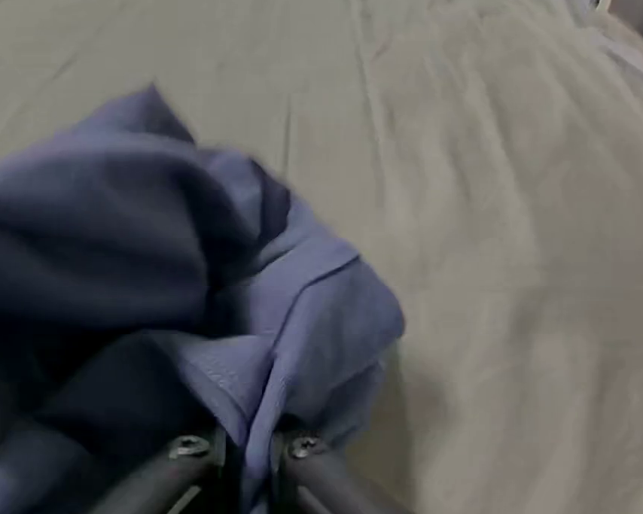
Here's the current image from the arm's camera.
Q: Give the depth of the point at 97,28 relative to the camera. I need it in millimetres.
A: 349 millimetres, roughly.
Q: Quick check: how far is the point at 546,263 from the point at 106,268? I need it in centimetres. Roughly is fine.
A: Around 23 centimetres, point to point.
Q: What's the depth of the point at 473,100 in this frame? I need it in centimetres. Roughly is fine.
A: 33 centimetres or so.
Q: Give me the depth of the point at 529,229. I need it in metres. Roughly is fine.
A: About 0.25 metres from the camera.
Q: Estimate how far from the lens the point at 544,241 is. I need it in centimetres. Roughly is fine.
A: I'd say 24 centimetres.
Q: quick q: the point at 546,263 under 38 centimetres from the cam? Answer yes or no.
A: Yes.
